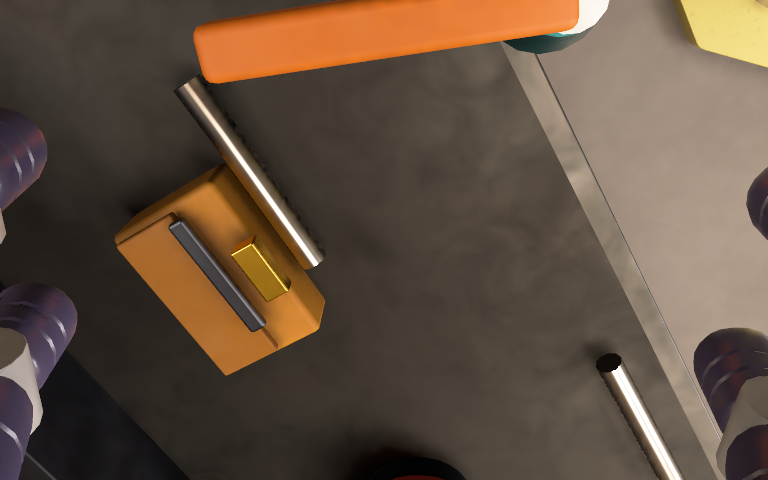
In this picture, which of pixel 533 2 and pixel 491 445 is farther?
pixel 491 445

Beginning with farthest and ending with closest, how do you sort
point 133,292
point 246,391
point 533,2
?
1. point 246,391
2. point 133,292
3. point 533,2

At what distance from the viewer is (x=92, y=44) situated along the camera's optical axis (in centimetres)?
44.0

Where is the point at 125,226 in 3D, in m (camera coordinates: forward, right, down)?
(0.466, -0.189, -0.010)

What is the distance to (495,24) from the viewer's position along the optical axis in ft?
0.950

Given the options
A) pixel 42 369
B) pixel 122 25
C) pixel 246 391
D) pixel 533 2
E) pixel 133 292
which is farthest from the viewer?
pixel 246 391

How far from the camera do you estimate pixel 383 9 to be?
0.289 meters

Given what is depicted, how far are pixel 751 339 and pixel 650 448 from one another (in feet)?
1.305

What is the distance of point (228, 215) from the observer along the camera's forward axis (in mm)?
444

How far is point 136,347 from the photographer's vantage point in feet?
1.805

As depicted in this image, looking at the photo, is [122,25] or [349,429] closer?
[122,25]

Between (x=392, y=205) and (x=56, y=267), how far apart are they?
27.9 cm

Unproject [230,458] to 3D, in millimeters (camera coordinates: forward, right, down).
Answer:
(603, -145, 207)

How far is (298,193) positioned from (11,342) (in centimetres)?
31.3

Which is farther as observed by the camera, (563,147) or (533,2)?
(563,147)

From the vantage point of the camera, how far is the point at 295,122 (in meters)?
0.459

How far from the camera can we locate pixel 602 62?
49.49 inches

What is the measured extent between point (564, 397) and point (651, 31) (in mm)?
933

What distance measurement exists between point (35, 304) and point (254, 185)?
0.873 feet

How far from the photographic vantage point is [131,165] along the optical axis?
1.567 ft

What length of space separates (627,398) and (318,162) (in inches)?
12.61

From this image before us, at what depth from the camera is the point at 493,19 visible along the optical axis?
289 mm

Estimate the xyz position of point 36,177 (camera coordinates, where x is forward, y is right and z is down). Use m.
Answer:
(0.187, -0.102, -0.018)
